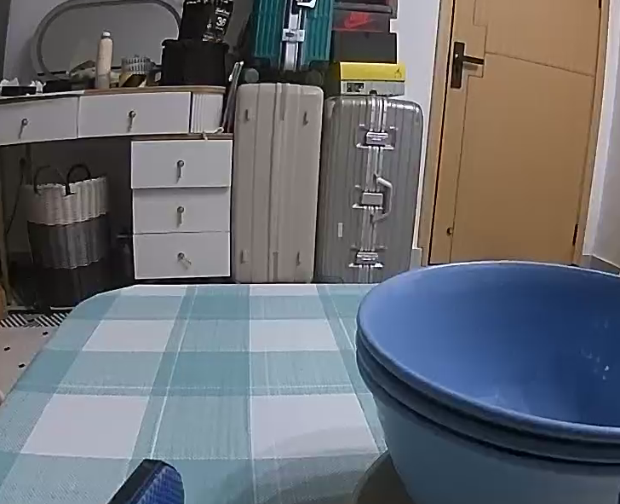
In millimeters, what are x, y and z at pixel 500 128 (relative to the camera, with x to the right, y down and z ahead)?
(1066, -732, 2802)

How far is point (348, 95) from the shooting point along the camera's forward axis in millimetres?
2178

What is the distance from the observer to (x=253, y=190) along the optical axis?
215.3cm

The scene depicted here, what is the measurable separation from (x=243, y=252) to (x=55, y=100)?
1052mm

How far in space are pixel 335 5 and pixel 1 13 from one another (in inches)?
64.12

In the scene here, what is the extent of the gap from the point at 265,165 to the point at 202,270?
51.6 cm

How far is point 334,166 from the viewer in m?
2.164

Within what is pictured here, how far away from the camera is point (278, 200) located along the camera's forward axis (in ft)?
7.136

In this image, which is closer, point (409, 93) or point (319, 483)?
point (319, 483)

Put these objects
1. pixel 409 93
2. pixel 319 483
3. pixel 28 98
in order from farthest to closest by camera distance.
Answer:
pixel 409 93 → pixel 28 98 → pixel 319 483

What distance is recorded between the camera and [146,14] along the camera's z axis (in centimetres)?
233.1

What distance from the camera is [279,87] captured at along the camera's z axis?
2.042 m

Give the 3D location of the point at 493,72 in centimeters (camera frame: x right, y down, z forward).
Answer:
(99.7, -103.8, 270.7)

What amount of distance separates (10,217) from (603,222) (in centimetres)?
347.1

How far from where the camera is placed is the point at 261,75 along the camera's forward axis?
2123 millimetres

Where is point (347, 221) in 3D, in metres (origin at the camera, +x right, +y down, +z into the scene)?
(0.160, -0.132, 2.233)

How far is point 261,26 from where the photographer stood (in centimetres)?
204.9

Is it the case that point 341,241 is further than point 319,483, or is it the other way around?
point 341,241

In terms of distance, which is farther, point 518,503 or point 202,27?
point 202,27

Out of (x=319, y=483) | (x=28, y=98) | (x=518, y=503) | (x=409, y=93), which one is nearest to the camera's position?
(x=518, y=503)

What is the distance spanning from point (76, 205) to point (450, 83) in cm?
198.6

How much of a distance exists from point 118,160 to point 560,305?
237.9 centimetres

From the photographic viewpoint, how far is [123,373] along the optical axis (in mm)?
462
